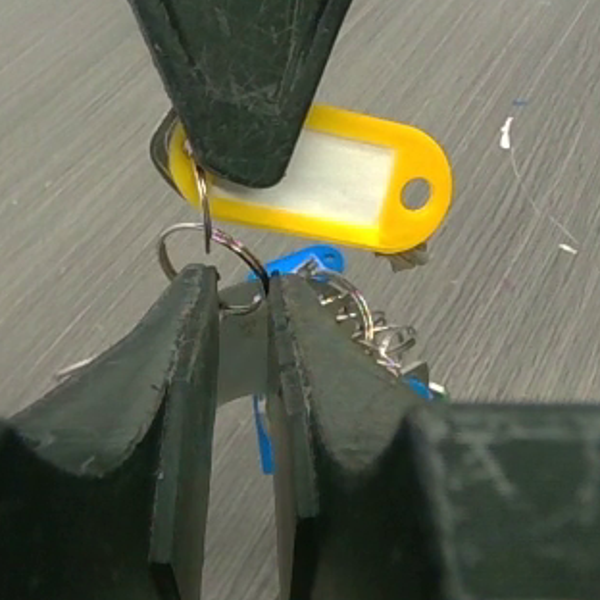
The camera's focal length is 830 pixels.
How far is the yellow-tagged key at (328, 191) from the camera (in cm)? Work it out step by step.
Actual span ≈ 2.1 cm
Opposite edges: (319, 238), (345, 110)
Apparent span = √((345 - 319)² + (238 - 110)²) = 131 px
Depth = focal length · actual span / apparent span = 830 · 2.1 / 131 = 13.3 cm
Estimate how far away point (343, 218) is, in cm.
13.7
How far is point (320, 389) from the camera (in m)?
0.089
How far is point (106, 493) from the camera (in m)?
0.047
